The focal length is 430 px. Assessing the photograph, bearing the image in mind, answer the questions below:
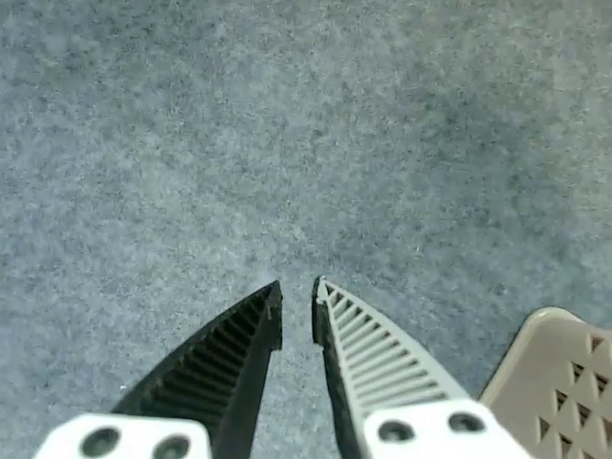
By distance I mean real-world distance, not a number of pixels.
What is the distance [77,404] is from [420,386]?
22.0 cm

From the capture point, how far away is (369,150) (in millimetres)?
244

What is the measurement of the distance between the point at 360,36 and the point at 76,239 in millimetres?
192

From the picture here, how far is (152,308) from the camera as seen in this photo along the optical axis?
0.782 feet

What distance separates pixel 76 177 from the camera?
236mm

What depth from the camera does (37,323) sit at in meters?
0.235

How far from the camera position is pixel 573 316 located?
248 mm

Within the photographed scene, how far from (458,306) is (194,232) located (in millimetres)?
155

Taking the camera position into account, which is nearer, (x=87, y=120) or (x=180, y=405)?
(x=180, y=405)

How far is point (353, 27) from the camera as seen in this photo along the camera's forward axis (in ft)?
0.796

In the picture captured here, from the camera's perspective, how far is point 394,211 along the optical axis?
0.802ft

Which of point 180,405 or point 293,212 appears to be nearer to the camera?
point 180,405

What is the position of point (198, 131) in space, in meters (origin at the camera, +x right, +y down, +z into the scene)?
(-0.059, -0.054, 0.239)

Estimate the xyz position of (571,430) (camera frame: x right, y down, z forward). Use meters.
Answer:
(0.114, 0.086, 0.185)

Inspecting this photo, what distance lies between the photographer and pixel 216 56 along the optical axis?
239 millimetres

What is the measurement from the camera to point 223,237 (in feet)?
0.787

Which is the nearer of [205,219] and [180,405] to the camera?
[180,405]

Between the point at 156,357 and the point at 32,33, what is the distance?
18.8 centimetres

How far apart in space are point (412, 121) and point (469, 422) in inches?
7.70

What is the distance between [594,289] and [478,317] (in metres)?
0.071

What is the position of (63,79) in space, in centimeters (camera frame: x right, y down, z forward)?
(-13.1, -8.1, 23.5)
